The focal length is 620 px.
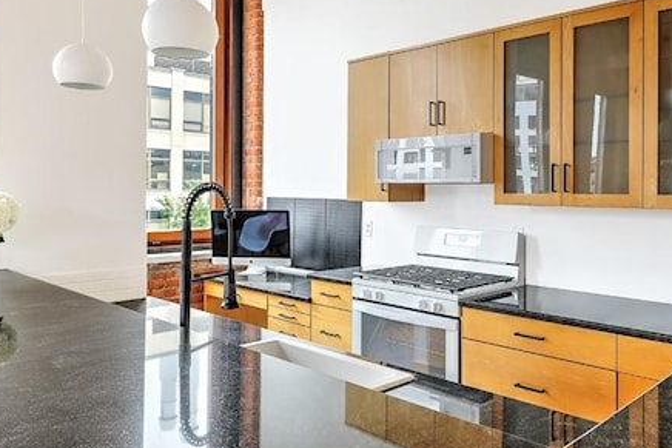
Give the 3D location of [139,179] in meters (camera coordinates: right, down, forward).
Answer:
(-0.95, -0.22, 3.06)

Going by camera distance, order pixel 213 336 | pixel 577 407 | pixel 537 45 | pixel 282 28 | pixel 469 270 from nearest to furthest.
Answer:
pixel 213 336 < pixel 577 407 < pixel 537 45 < pixel 469 270 < pixel 282 28

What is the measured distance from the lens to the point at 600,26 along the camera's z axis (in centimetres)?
273

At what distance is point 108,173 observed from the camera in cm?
297

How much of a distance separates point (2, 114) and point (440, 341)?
7.17ft

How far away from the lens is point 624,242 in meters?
2.95

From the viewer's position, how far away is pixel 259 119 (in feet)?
16.1

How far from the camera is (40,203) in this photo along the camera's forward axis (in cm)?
278

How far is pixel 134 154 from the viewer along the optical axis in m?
3.04

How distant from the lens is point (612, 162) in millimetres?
2720

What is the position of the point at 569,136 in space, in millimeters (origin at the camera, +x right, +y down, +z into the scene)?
(1097, -412, 2840)

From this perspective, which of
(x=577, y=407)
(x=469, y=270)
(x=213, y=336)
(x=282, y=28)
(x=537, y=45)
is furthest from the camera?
(x=282, y=28)

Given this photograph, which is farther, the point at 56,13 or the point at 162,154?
the point at 162,154

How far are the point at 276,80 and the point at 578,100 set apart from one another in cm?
258

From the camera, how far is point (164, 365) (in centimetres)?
148

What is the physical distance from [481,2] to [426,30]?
404mm

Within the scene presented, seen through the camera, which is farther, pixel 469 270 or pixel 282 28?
pixel 282 28

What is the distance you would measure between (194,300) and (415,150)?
7.16 feet

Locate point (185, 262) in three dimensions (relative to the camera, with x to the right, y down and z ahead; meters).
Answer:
(-0.44, 0.11, 1.89)

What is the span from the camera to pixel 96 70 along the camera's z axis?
7.78 feet

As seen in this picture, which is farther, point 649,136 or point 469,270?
point 469,270

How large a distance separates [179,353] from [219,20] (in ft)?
12.8

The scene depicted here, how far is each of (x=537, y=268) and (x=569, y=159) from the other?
0.72 metres
